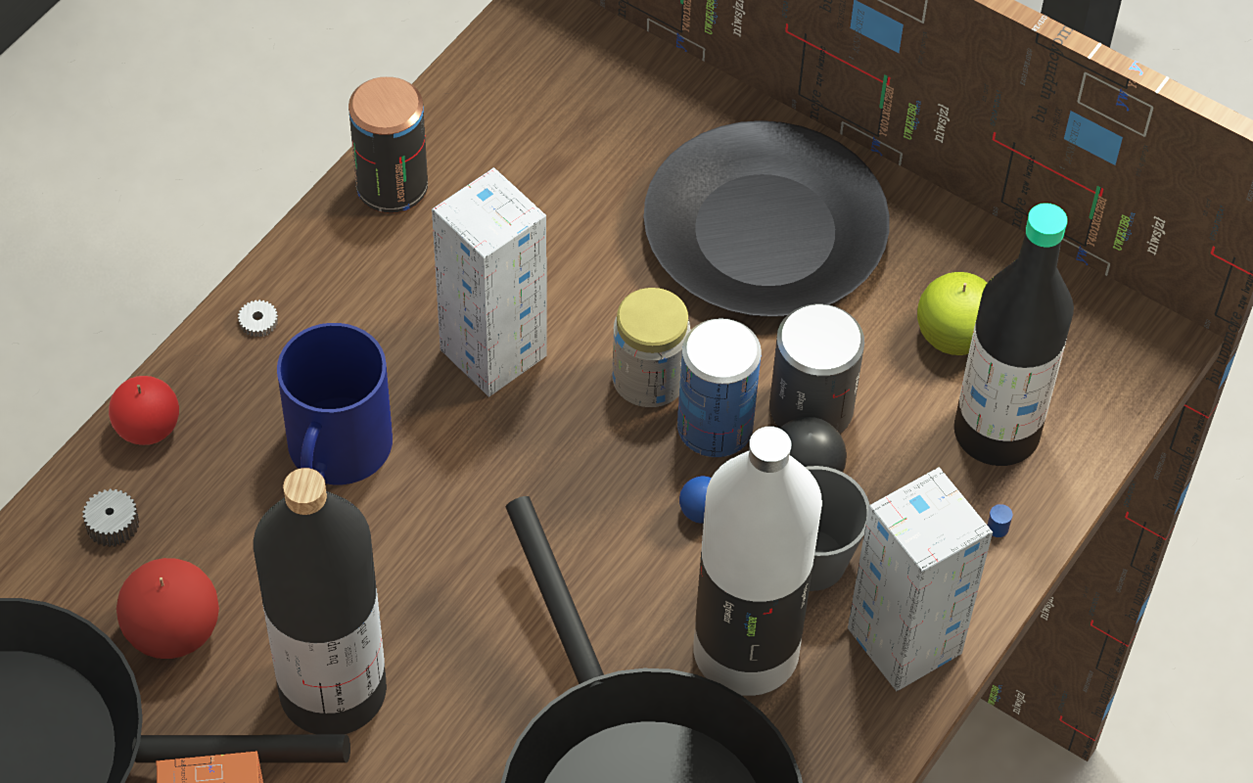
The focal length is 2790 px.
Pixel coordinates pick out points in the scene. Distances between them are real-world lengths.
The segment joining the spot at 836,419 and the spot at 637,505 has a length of 19 centimetres.
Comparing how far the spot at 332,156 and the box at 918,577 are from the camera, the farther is the spot at 332,156.
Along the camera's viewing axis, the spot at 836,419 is 240 centimetres out.
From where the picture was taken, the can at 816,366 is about 234 centimetres away.
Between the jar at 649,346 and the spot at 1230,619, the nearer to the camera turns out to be the jar at 649,346.
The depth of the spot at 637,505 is 238 centimetres.
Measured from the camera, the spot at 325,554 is 205 centimetres away.
